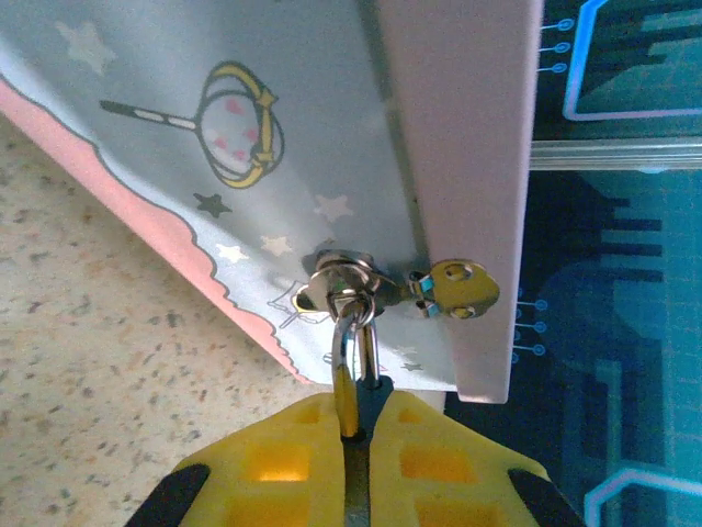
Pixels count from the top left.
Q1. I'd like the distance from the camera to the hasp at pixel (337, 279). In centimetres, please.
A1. The camera is 8.7cm from the hasp at pixel (337, 279).

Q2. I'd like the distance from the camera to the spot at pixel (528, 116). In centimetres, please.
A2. The camera is 5.0cm from the spot at pixel (528, 116).

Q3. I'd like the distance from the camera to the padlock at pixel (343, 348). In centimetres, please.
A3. The camera is 8.2cm from the padlock at pixel (343, 348).

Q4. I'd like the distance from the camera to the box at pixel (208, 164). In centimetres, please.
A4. The camera is 7.0cm from the box at pixel (208, 164).

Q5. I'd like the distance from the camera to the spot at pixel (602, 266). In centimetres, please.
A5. The camera is 68.4cm from the spot at pixel (602, 266).

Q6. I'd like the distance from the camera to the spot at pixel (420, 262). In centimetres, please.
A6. The camera is 8.3cm from the spot at pixel (420, 262).

